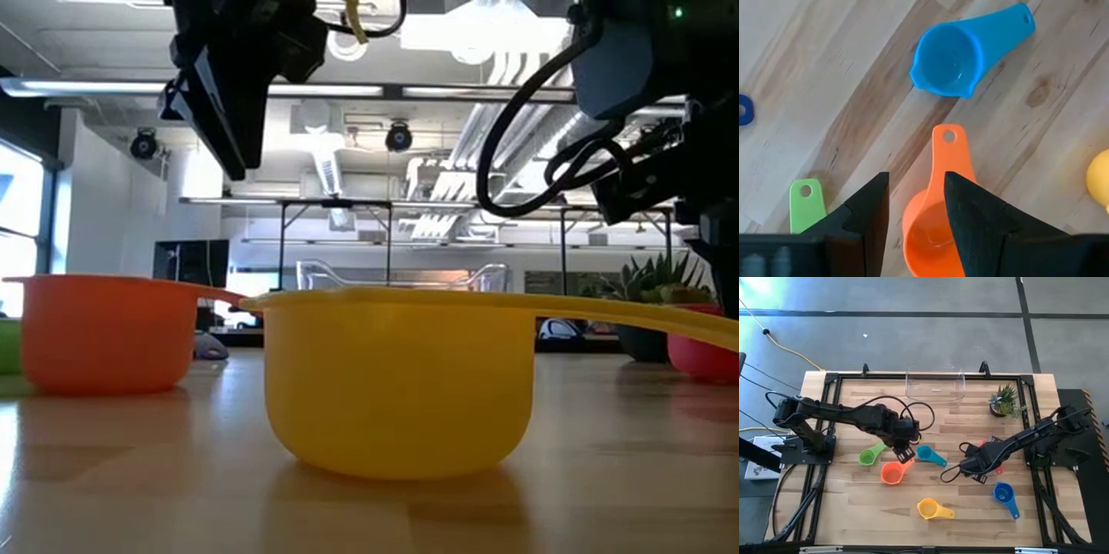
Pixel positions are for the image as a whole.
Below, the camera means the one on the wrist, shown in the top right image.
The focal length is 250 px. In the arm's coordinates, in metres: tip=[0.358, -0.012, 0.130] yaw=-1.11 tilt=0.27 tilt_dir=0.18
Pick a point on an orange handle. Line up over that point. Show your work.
Orange handle: at (950, 150)
Going straight down, the gripper lands at: (897, 147)
Gap right in the picture ≈ 0.041 m
Gap up in the picture ≈ 0.001 m
Picture right, in the arm's axes = (cos(yaw), sin(yaw)) = (cos(-1.11), sin(-1.11)) = (0.445, -0.896)
Picture up, in the arm's axes = (-sin(yaw), cos(yaw)) = (0.896, 0.445)
Move = gap right × picture right + gap up × picture up = 0.041 × (0.445, -0.896) + 0.001 × (0.896, 0.445) = (0.019, -0.036) m
Target = tip + move = (0.358, -0.012) + (0.019, -0.036) = (0.377, -0.048) m
Distance to move = √(0.019² + (-0.036)²) = 0.041 m
Already lined up (within 0.02 m)? 0.041 ≥ 0.02, so no
